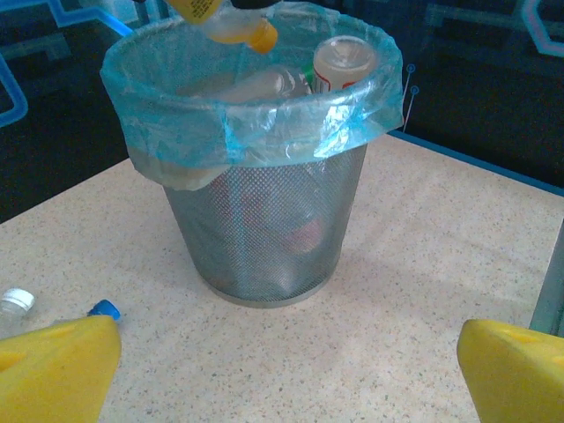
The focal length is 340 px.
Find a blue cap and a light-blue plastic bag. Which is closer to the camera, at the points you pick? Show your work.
Blue cap: at (104, 307), depth: about 39.2 cm
Light-blue plastic bag: at (177, 131), depth: about 24.0 cm
Depths: 24.0 < 39.2
Answer: light-blue plastic bag
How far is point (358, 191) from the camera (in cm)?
60.0
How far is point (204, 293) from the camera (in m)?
0.452
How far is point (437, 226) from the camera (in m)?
0.536
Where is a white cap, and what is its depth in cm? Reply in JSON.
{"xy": [16, 295], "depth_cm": 39.7}
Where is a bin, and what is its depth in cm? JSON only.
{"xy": [263, 228], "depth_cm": 31.4}
